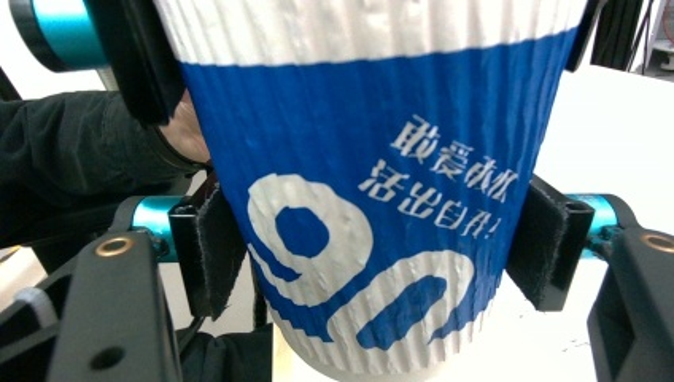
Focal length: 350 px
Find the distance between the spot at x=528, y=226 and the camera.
About 8.6 centimeters
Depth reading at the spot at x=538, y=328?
About 20.2 centimeters
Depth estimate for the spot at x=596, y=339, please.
About 7.6 centimeters
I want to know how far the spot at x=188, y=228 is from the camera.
About 7.6 centimeters
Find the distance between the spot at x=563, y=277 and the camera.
About 8.0 centimeters
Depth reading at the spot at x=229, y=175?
About 6.8 centimeters
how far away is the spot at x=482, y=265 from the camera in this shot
About 7.4 centimeters
